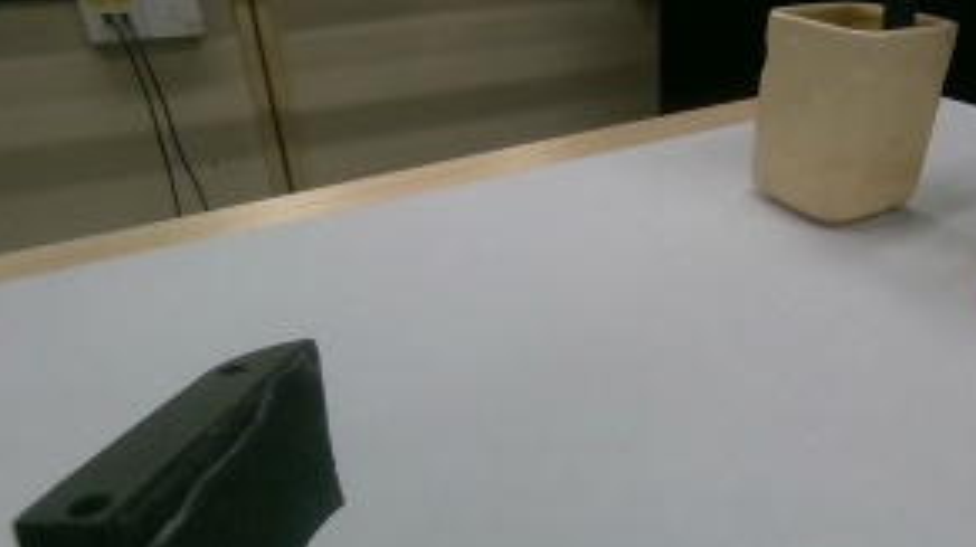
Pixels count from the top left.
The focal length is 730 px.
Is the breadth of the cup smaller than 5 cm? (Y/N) N
